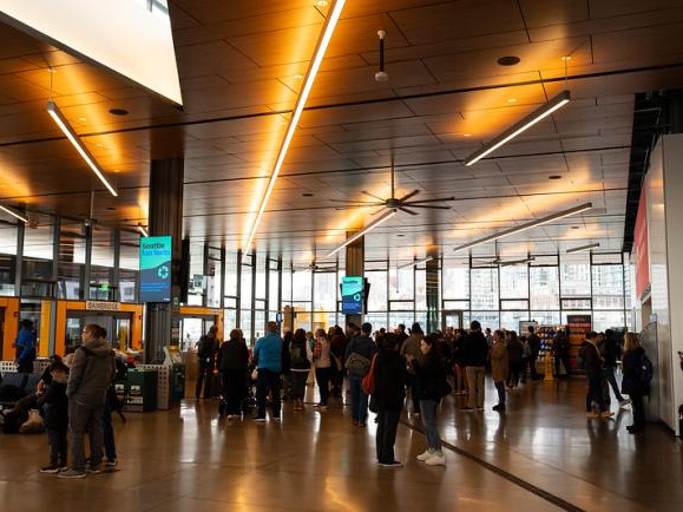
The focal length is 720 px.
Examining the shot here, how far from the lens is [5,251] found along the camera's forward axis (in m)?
17.6

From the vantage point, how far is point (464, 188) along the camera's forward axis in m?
15.0

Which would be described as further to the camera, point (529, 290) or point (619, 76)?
point (529, 290)

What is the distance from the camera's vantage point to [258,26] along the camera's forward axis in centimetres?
726

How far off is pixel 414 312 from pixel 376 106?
66.6ft

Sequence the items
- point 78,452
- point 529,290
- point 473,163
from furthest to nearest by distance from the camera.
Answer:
point 529,290, point 473,163, point 78,452

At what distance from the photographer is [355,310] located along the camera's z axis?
2040 centimetres

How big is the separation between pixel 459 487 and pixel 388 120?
590 centimetres

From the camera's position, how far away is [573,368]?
910 inches

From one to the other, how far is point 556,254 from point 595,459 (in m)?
19.4

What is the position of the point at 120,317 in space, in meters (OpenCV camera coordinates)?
(-6.37, 1.79, 20.82)

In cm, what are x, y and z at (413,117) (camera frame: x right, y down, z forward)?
(104, -199, 1029)

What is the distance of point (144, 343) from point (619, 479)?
8.88m

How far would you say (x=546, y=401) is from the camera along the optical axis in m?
13.9

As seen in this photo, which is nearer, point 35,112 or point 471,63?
point 471,63

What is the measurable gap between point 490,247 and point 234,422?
1521cm

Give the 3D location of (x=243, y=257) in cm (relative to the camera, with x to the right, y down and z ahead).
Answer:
(-363, 7, 2664)

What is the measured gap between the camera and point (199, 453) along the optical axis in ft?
25.4

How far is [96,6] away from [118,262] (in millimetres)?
13612

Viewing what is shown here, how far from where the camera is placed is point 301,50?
25.7ft

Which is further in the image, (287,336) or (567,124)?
(287,336)

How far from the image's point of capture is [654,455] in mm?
7666

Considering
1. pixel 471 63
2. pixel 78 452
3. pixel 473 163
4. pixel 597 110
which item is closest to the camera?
pixel 78 452
